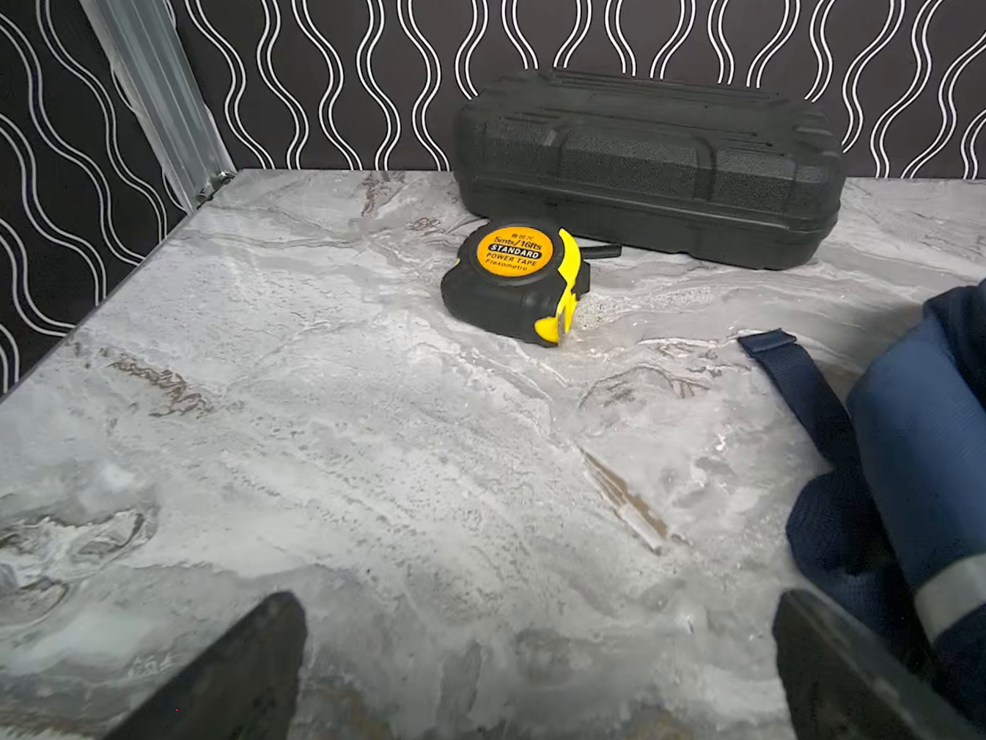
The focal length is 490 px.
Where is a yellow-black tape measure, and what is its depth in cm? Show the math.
Pixel: (515, 281)
Opposite edges: (458, 253), (579, 301)
Size in the image = √((579 − 458)² + (301 − 253)²) = 130 px
Physical size ≈ 7.1 cm
Distance from the camera = focal length × physical size / size in the image = 490 × 7.1 / 130 = 26.8 cm
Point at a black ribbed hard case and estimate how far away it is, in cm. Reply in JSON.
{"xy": [652, 160], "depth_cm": 29.6}
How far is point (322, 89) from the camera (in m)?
0.44
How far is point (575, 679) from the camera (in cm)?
15.5
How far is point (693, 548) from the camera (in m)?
0.19
